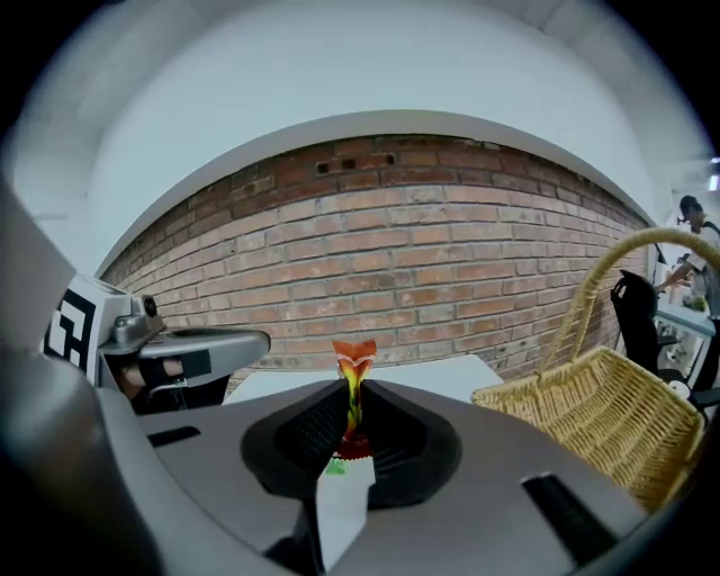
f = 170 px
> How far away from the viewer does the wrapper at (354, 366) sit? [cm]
It's 12.2 centimeters away.
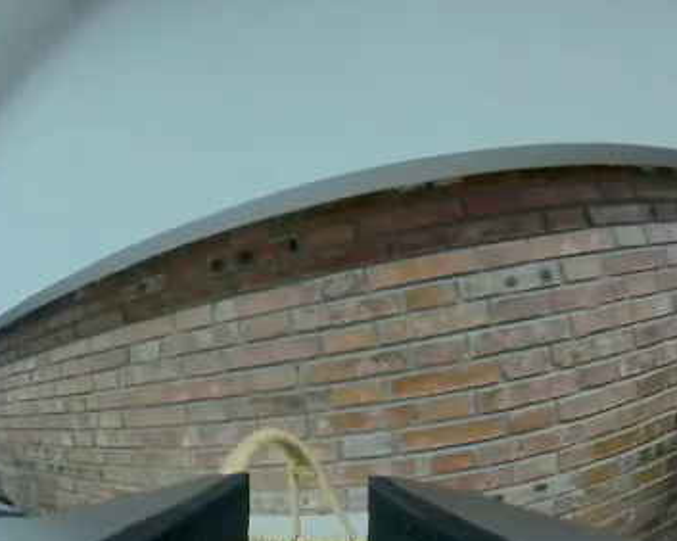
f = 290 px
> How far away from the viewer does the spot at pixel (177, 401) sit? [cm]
It's 61.5 centimeters away.
